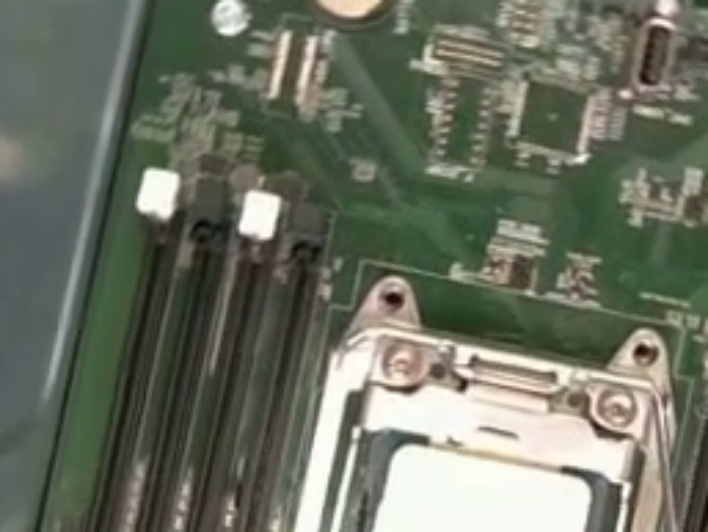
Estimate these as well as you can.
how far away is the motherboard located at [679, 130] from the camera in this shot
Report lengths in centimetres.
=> Around 23.2 centimeters.
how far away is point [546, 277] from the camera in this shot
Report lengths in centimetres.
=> Around 23.4 centimeters.
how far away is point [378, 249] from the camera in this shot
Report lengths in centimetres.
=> Around 23.5 centimeters.
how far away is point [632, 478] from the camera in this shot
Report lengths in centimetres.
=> Around 23.1 centimeters.
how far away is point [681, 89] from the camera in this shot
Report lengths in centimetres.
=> Around 23.2 centimeters.
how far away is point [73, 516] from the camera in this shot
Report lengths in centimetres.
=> Around 23.7 centimeters.
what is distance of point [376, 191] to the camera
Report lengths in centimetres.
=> Around 23.4 centimeters.
